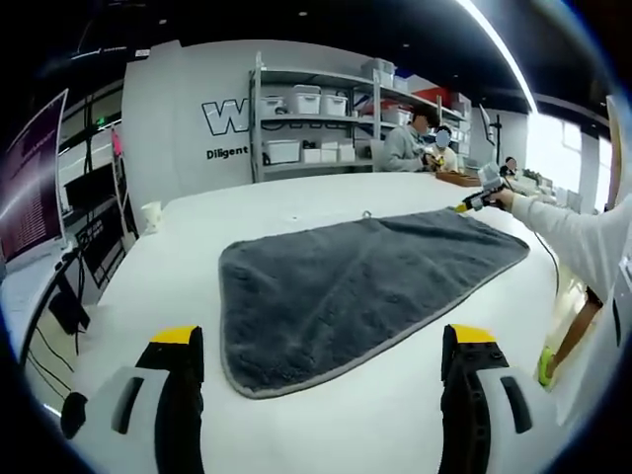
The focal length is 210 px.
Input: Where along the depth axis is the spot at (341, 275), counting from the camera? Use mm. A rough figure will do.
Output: Approximately 311mm
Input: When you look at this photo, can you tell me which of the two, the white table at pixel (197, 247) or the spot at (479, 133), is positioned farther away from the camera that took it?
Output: The spot at (479, 133)
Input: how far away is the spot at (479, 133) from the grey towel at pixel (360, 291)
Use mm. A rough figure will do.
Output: Approximately 6347mm
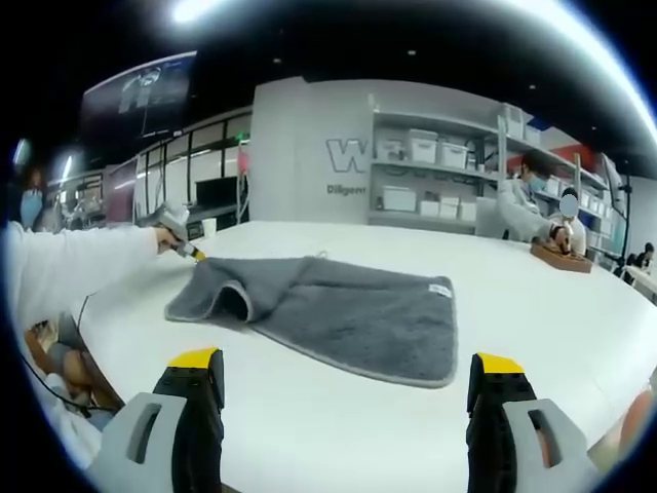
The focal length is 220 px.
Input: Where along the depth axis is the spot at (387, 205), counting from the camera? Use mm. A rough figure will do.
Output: Approximately 2390mm
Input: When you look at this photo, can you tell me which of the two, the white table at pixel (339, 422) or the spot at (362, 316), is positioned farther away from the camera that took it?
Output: The spot at (362, 316)
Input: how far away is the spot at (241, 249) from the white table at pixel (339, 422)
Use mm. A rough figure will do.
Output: Approximately 672mm
